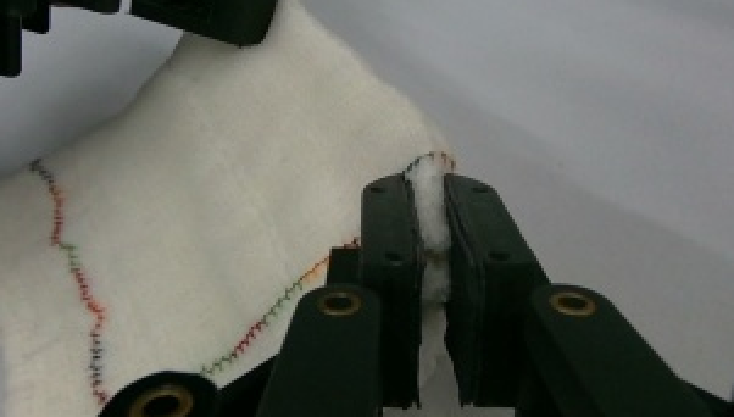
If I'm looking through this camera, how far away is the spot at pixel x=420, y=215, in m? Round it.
about 0.10m

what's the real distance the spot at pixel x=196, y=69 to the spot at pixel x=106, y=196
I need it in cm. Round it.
about 6cm

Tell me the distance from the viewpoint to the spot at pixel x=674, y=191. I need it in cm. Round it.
about 13cm

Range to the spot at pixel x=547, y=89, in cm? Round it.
about 16cm

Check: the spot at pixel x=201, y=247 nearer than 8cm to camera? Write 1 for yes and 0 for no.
0

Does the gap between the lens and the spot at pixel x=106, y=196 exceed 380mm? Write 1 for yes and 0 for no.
0

